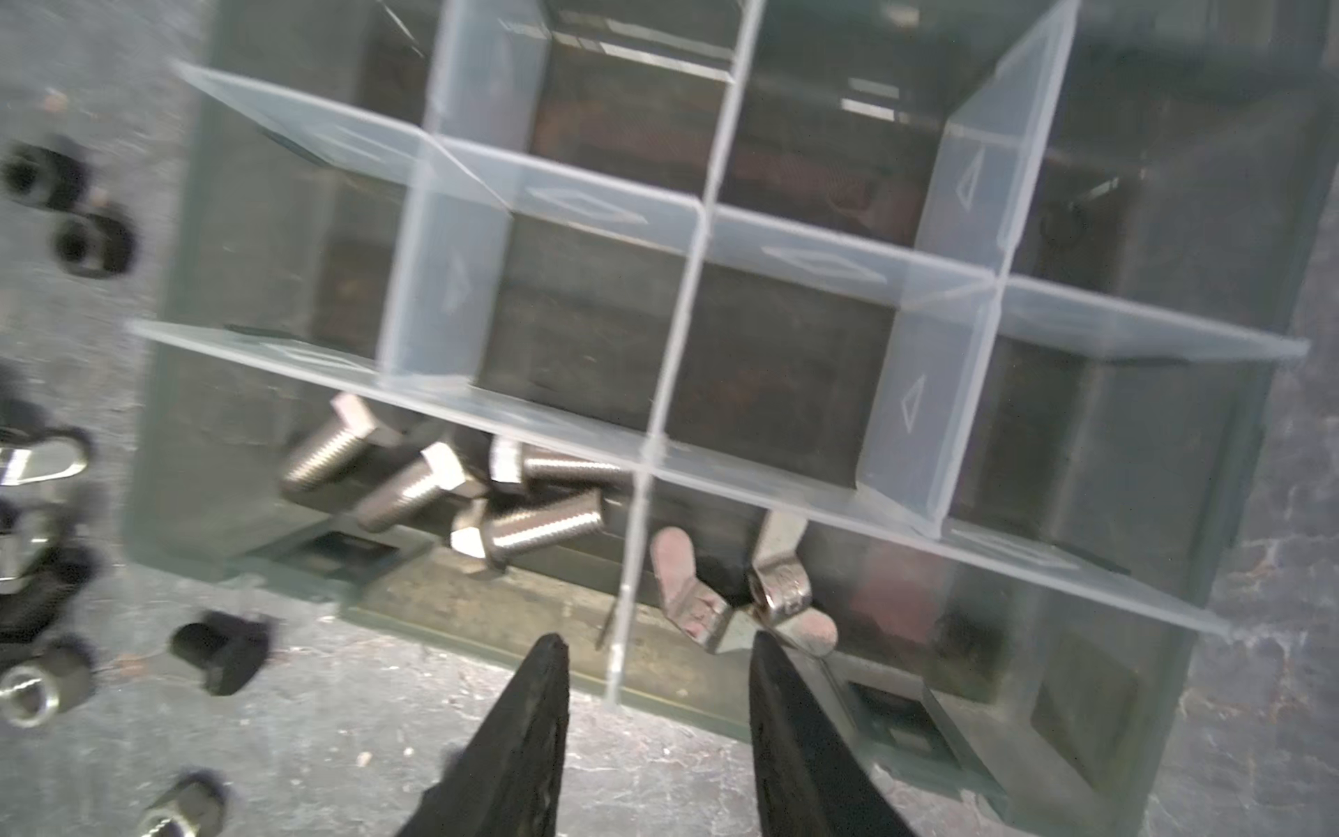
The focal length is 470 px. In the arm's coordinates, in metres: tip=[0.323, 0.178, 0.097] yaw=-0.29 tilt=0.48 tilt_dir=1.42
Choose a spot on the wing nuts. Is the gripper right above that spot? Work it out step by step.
Wing nuts: at (701, 610)
Going straight down, the gripper lands at: (667, 557)
Offset right in the image ≈ 0.011 m
Offset up in the image ≈ -0.016 m
Image right, in the arm's axes = (cos(yaw), sin(yaw)) = (cos(-0.29), sin(-0.29)) = (0.958, -0.286)
Image up, in the arm's axes = (-sin(yaw), cos(yaw)) = (0.286, 0.958)
Move = offset right * image right + offset up * image up = 0.011 * (0.958, -0.286) + (-0.016) * (0.286, 0.958) = (0.006, -0.018) m
Target = tip + move = (0.323, 0.178) + (0.006, -0.018) = (0.329, 0.160) m
Length of the move = sqrt(0.006^2 + (-0.018)^2) = 0.019 m
Lined up (within 0.02 m)? 0.019 < 0.02, so yes
